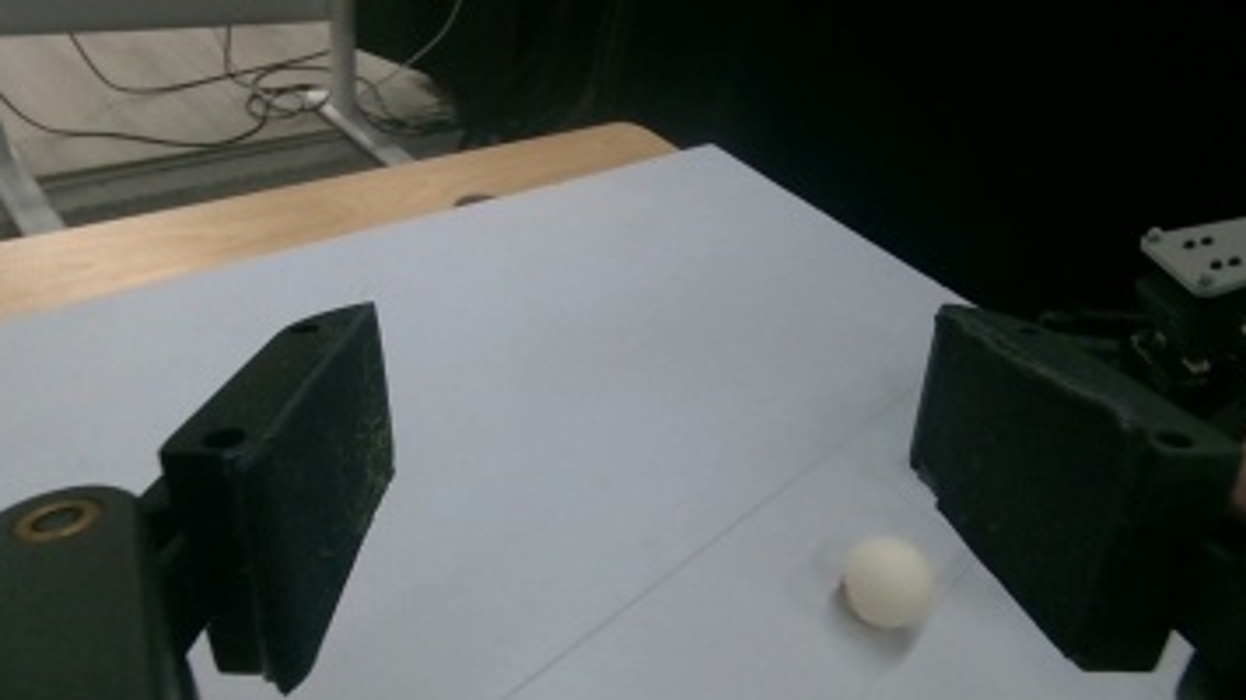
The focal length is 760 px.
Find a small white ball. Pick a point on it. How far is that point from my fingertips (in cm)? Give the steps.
Where the fingertips would meet: at (638, 387), depth ~ 10.8 cm
Small white ball: at (887, 579), depth ~ 32.4 cm
Ahead = object depth - fingertip depth = 32.4 - 10.8 = 21.6 cm
Right of the fingertips ~ 11.6 cm
Down from the fingertips ~ 7.3 cm
Distance = sqrt(ahead**2 + right**2 + down**2) = sqrt(21.6**2 + 11.6**2 + 7.3**2) = 25.6 cm
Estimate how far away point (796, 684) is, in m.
0.32
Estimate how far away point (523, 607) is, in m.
0.31
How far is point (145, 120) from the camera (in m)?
1.89
